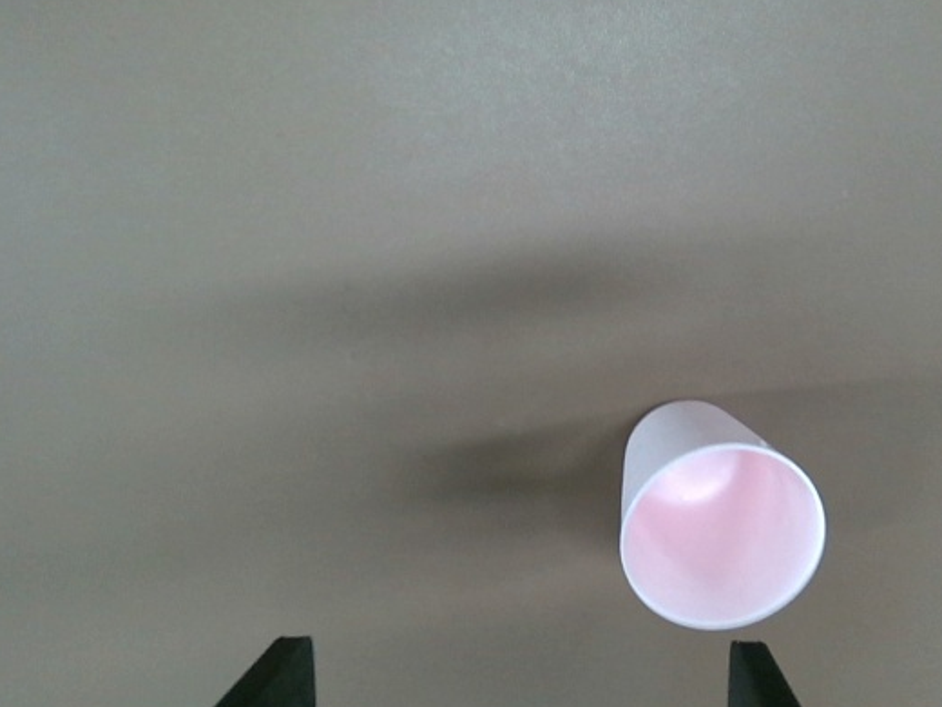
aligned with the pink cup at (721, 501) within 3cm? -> No.
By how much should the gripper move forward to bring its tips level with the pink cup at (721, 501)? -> 15.9cm.
